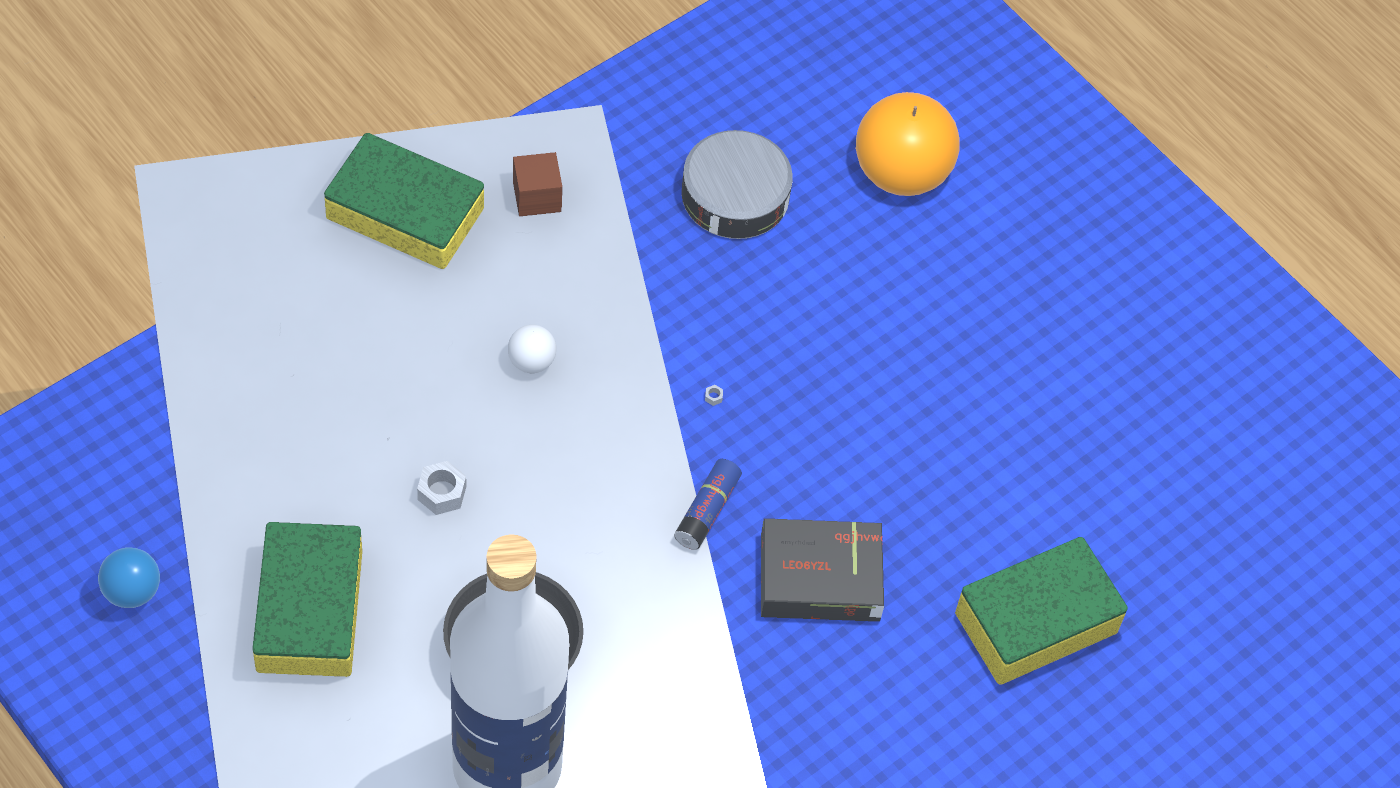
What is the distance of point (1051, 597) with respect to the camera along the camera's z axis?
2028mm

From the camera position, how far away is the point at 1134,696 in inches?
80.11

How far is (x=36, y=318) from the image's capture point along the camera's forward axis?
2853mm

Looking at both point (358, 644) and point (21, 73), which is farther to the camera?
point (21, 73)

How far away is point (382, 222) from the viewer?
2.168m

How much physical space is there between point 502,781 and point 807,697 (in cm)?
23.9

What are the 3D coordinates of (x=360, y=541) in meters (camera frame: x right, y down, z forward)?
(-0.242, 0.105, 2.027)

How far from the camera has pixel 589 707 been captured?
78.76 inches

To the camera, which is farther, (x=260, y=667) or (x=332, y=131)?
(x=332, y=131)

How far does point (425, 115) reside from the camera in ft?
9.900

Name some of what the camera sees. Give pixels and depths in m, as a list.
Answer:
- box (822,570): 2.042 m
- nut (714,390): 2.142 m

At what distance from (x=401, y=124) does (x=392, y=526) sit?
3.353 feet

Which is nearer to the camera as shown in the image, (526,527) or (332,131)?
(526,527)

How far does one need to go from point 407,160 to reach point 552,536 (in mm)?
332

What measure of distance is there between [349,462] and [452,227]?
204 millimetres

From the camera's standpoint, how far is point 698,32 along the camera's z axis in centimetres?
232.5

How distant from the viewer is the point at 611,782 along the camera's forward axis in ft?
6.469

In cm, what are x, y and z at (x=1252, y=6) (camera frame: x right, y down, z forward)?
(61.5, -43.2, 317.2)
